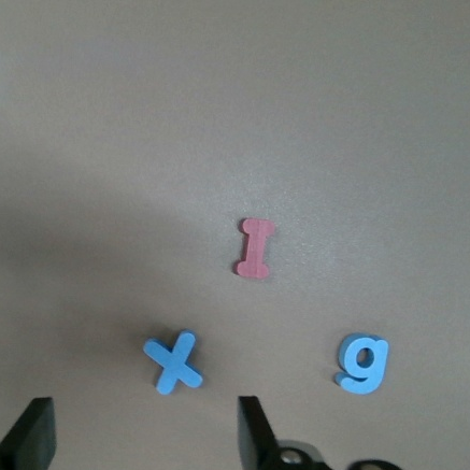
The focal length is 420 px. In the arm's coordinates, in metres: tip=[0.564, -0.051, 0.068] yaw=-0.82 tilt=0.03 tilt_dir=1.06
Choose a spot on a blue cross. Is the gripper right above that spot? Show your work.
Blue cross: pixel (172, 360)
Going straight down, the gripper lands at: (153, 358)
Gap right in the image ≈ 0.010 m
Gap up in the image ≈ -0.001 m
Image right, in the arm's axes = (cos(yaw), sin(yaw)) = (cos(-0.82), sin(-0.82)) = (0.682, -0.731)
Image up, in the arm's axes = (-sin(yaw), cos(yaw)) = (0.731, 0.682)
Move = gap right × image right + gap up × image up = 0.010 × (0.682, -0.731) + (-0.001) × (0.731, 0.682) = (0.006, -0.008) m
Goal = tip + move = (0.564, -0.051) + (0.006, -0.008) = (0.570, -0.059) m
Length of the move = √(0.006² + (-0.008)²) = 0.010 m
Lined up (within 0.02 m)? 0.010 < 0.02, so yes
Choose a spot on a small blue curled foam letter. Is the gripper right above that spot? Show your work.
Small blue curled foam letter: pixel (362, 375)
Going straight down, the gripper lands at: (153, 358)
Gap right in the image ≈ 0.115 m
Gap up in the image ≈ -0.012 m
Image right, in the arm's axes = (cos(yaw), sin(yaw)) = (cos(-0.82), sin(-0.82)) = (0.682, -0.731)
Image up, in the arm's axes = (-sin(yaw), cos(yaw)) = (0.731, 0.682)
Move = gap right × image right + gap up × image up = 0.115 × (0.682, -0.731) + (-0.012) × (0.731, 0.682) = (0.070, -0.092) m
Goal = tip + move = (0.564, -0.051) + (0.070, -0.092) = (0.634, -0.143) m
Length of the move = √(0.070² + (-0.092)²) = 0.116 m
Lined up (within 0.02 m)? 0.116 ≥ 0.02, so no
